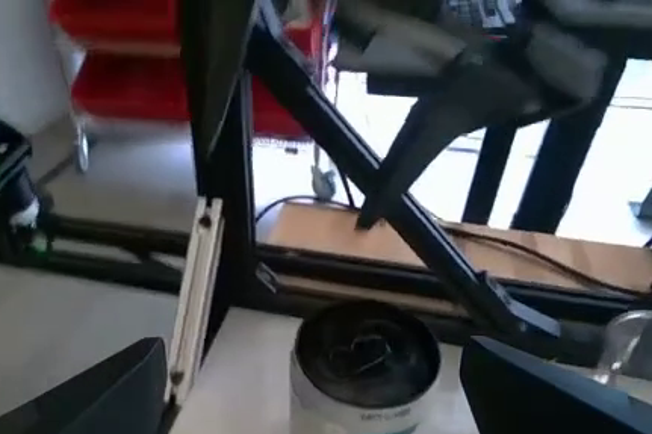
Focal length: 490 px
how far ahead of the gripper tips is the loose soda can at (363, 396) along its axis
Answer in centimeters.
~4.8 cm
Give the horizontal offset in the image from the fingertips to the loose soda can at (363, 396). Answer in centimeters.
2.0 cm to the right
